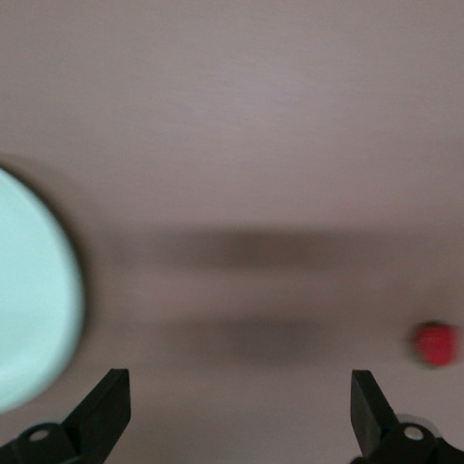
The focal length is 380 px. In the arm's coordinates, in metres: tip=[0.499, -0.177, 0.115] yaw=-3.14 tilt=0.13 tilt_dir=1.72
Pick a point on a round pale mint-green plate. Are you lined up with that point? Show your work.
Round pale mint-green plate: pixel (17, 289)
Where the gripper would land: (248, 283)
Gap right in the picture: about -0.171 m
Gap up in the picture: about 0.001 m
Picture right, in the arm's axes = (cos(yaw), sin(yaw)) = (cos(-3.14), sin(-3.14)) = (-1.000, -0.002)
Picture up, in the arm's axes = (-sin(yaw), cos(yaw)) = (0.002, -1.000)
Move = gap right * picture right + gap up * picture up = -0.171 * (-1.000, -0.002) + 0.001 * (0.002, -1.000) = (0.171, -0.001) m
Target = tip + move = (0.499, -0.177) + (0.171, -0.001) = (0.670, -0.178) m
Distance to move = sqrt(0.171^2 + (-0.001)^2) = 0.171 m
Lined up (within 0.02 m)? 0.171 >= 0.02, so no
